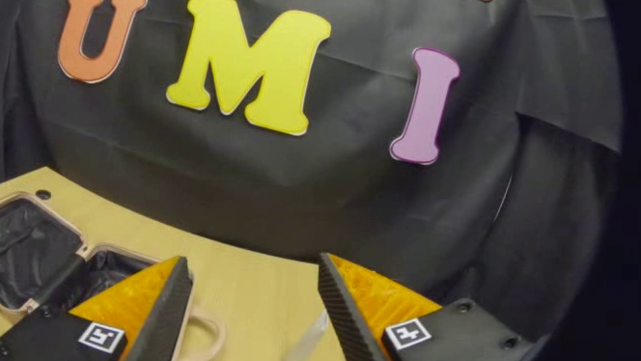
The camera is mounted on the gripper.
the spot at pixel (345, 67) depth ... 71.9 cm
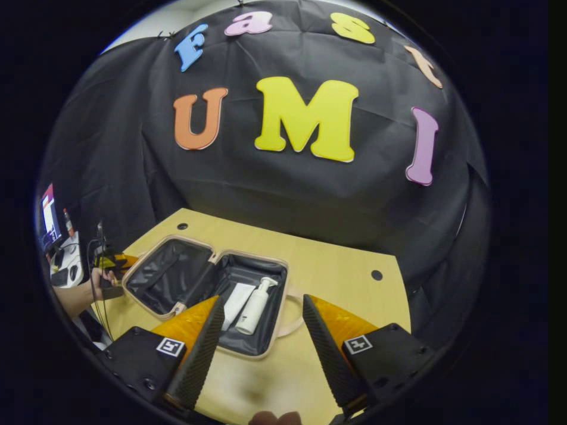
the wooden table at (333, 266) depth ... 66.5 cm
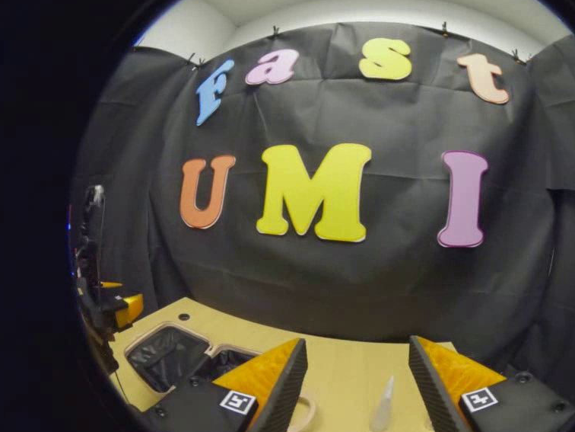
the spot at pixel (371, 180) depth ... 71.4 cm
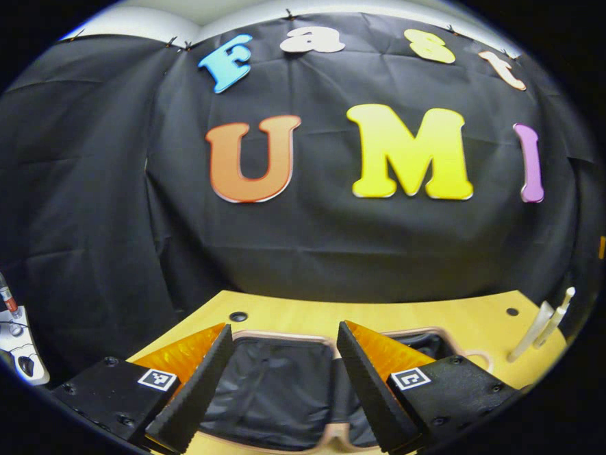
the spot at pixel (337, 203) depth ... 53.9 cm
